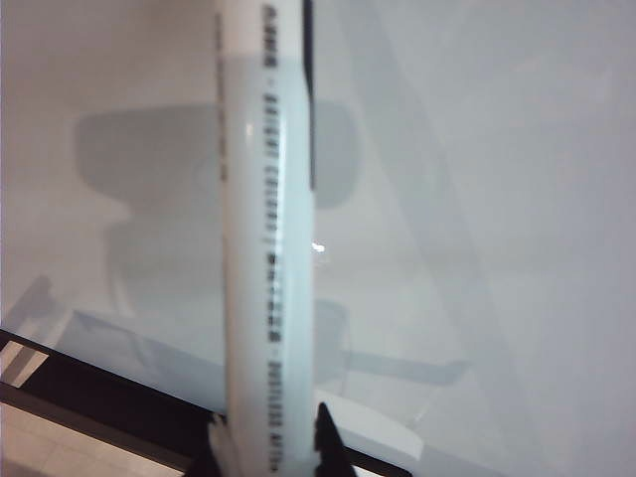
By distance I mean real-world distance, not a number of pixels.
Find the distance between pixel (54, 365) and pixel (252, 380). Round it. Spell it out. thirty-six centimetres
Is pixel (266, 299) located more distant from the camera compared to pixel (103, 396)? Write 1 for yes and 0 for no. 0
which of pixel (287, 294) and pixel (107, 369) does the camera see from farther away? pixel (107, 369)
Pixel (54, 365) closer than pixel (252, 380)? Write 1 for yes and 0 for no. 0
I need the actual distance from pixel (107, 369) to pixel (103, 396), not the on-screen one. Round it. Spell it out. two centimetres
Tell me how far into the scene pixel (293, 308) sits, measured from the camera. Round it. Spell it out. eight centimetres
